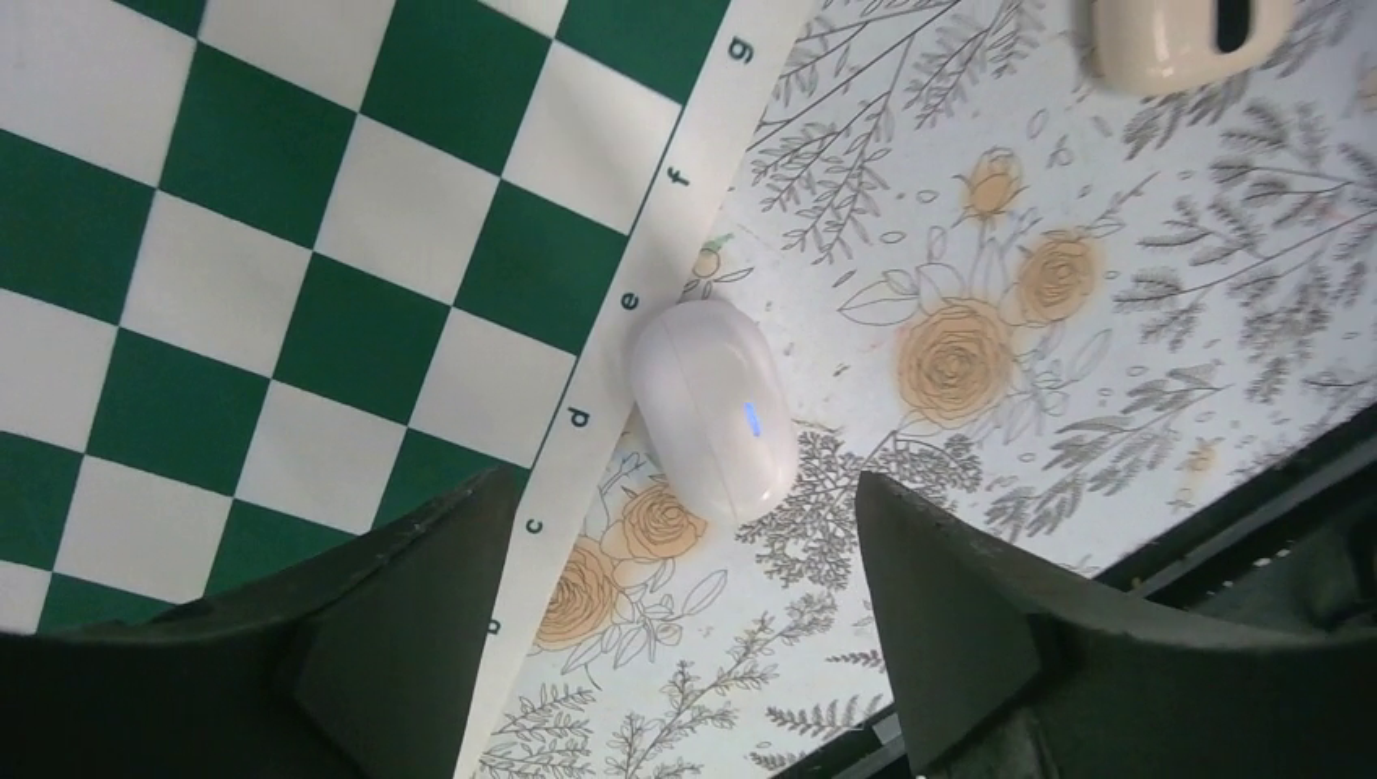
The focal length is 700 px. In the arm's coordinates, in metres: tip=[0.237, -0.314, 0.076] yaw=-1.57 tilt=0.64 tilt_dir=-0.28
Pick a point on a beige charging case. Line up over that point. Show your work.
Beige charging case: at (1168, 47)
Going straight down, the gripper lands at: (649, 419)
Error right in the image ≈ 0.140 m
Error up in the image ≈ 0.100 m
Image right, in the arm's axes = (cos(yaw), sin(yaw)) = (cos(-1.57), sin(-1.57)) = (0.001, -1.000)
Image up, in the arm's axes = (-sin(yaw), cos(yaw)) = (1.000, 0.001)
Move = error right × image right + error up × image up = 0.140 × (0.001, -1.000) + 0.100 × (1.000, 0.001) = (0.100, -0.140) m
Goal = tip + move = (0.237, -0.314) + (0.100, -0.140) = (0.337, -0.454) m
Length of the move = √(0.100² + (-0.140)²) = 0.172 m
Already lined up (within 0.02 m)? 0.172 ≥ 0.02, so no
